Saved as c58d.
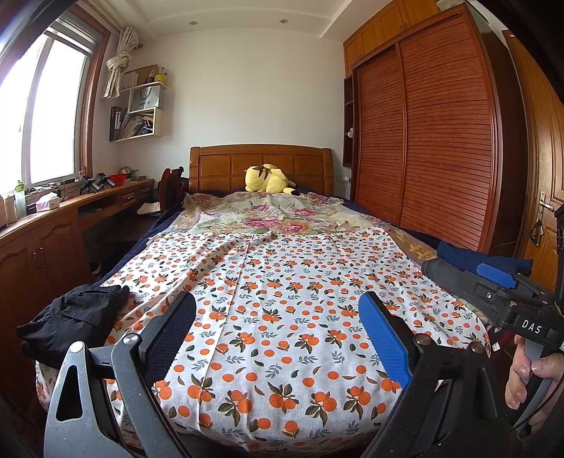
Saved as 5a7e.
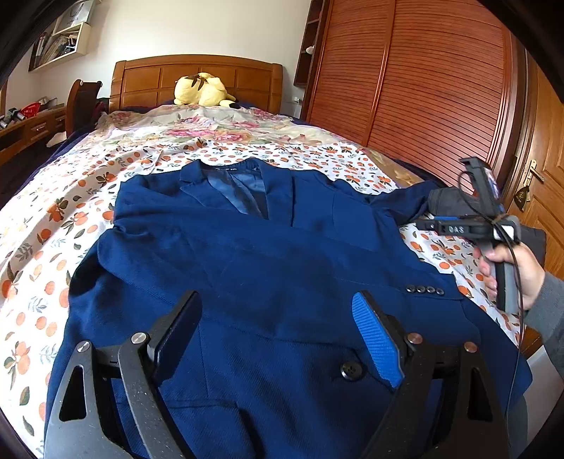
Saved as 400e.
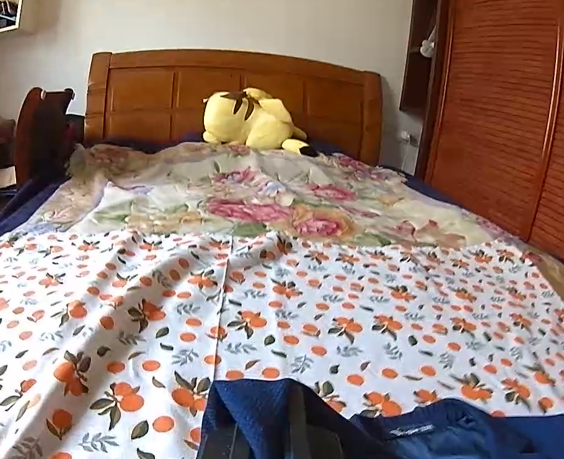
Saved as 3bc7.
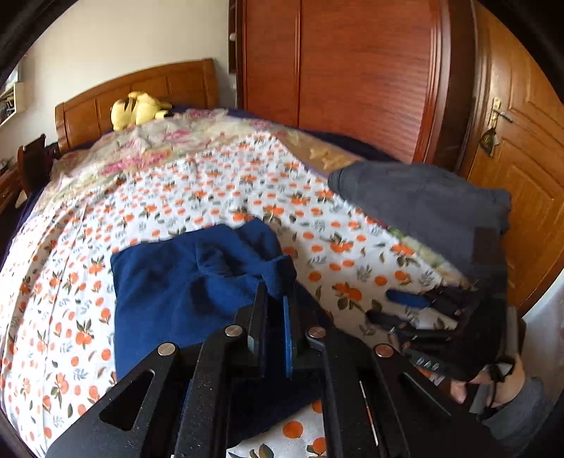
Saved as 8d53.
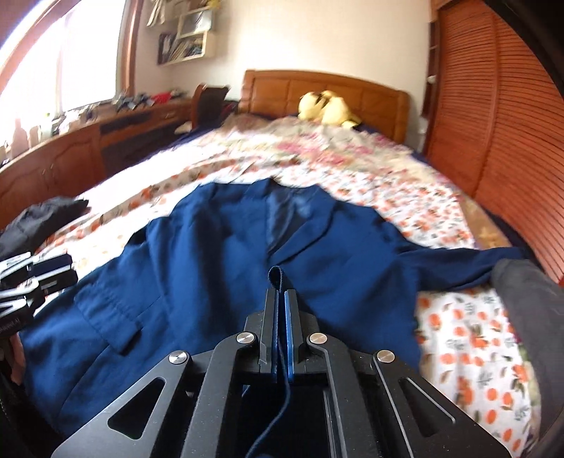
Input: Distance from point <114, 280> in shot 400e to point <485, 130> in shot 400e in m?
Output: approximately 1.37 meters
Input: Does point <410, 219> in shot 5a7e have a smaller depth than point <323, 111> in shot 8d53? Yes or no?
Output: yes
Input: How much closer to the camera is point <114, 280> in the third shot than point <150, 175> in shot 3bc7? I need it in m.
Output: 0.08 meters
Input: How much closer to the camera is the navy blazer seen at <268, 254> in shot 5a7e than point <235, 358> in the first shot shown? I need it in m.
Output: 0.12 meters
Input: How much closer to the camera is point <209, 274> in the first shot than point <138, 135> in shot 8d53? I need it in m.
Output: 0.49 meters
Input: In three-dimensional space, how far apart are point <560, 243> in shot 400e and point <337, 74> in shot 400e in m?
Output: approximately 1.26 meters
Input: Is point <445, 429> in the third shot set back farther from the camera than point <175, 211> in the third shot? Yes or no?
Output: no
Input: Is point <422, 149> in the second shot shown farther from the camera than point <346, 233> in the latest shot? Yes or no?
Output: yes
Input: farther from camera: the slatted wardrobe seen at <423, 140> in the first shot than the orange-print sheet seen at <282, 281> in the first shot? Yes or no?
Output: yes
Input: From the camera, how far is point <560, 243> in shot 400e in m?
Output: approximately 0.92 meters
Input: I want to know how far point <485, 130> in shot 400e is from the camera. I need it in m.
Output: approximately 1.30 meters
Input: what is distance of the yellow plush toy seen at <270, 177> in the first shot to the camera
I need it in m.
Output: approximately 1.84 meters
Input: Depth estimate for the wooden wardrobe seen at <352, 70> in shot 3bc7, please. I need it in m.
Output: approximately 0.59 meters
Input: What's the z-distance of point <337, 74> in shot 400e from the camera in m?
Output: approximately 1.76 meters
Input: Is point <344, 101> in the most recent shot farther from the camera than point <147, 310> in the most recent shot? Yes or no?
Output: yes
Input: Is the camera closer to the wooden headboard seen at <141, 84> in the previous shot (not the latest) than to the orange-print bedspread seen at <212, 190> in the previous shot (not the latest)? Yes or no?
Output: no
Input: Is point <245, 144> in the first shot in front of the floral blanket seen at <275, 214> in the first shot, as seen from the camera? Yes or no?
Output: no
